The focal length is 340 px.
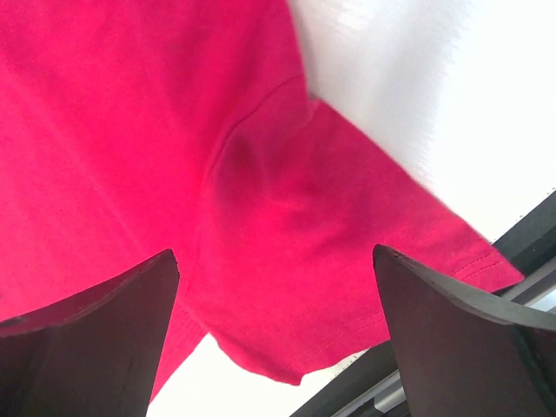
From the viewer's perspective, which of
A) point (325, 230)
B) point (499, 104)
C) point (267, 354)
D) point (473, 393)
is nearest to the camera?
point (473, 393)

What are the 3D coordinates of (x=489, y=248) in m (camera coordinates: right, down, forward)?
(0.110, 0.019, 0.174)

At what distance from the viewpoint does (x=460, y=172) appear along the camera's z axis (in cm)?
15.9

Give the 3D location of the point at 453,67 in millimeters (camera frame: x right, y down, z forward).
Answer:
(74, -61, 140)

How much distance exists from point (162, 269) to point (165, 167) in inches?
3.94

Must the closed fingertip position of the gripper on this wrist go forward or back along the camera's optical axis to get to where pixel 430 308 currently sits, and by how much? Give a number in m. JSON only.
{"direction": "back", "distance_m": 0.055}

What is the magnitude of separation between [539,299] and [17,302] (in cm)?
45.8

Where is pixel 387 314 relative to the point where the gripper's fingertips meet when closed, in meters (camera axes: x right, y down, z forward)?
(0.045, 0.023, -0.016)

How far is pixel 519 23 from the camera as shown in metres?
0.13

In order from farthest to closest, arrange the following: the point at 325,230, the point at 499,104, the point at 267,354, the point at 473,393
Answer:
the point at 267,354 > the point at 325,230 > the point at 499,104 > the point at 473,393

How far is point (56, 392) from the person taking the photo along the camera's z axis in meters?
0.07

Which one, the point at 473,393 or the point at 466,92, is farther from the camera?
the point at 466,92

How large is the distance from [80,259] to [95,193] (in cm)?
7.8

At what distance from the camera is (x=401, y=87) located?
5.89 inches

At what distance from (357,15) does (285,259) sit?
0.14m

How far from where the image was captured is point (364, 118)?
160 mm

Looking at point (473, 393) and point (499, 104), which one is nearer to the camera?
point (473, 393)

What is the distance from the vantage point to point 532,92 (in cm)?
13.7

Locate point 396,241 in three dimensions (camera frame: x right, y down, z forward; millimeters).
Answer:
(65, 16, 185)

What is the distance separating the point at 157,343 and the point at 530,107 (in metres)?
0.18

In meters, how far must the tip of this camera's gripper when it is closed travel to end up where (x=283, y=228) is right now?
0.05

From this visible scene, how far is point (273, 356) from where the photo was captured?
267 millimetres

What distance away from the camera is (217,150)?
0.19 meters

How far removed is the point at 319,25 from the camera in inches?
5.81

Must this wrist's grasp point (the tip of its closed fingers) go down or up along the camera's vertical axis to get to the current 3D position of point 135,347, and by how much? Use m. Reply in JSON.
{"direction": "down", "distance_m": 0.024}

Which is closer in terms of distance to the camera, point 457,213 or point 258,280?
point 457,213

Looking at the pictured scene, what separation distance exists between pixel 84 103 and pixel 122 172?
0.05 metres
